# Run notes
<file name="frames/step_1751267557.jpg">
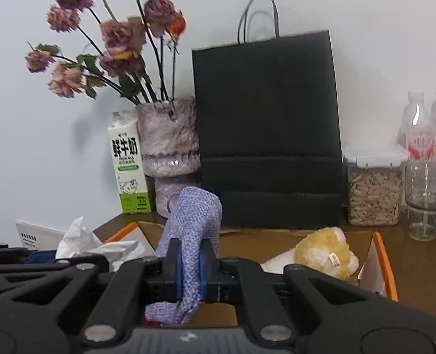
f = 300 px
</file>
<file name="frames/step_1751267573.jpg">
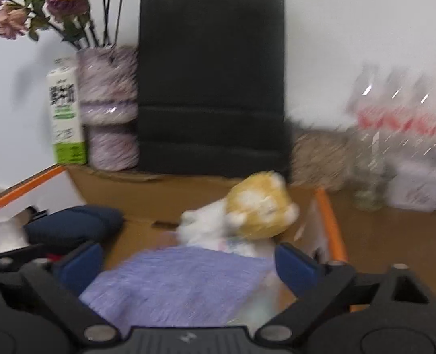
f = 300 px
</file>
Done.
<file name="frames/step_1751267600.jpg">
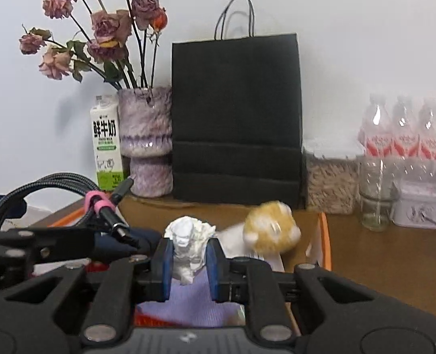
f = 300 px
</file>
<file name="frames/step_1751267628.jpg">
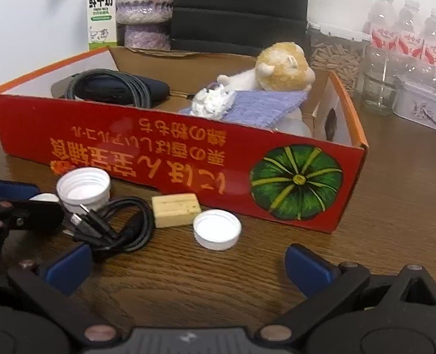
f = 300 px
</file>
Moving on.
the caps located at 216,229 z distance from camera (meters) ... 0.190
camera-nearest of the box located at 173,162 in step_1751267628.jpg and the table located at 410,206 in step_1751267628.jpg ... box
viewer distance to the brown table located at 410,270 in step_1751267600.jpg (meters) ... 0.341
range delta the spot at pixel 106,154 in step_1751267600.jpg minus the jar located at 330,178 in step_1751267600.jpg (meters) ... 0.160
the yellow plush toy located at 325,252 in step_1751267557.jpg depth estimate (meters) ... 0.250
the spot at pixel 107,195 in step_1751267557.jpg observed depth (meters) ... 0.835
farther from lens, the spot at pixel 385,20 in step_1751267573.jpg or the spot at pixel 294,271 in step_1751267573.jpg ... spot at pixel 385,20 in step_1751267573.jpg
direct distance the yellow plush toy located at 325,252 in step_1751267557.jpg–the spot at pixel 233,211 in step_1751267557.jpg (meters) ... 0.313
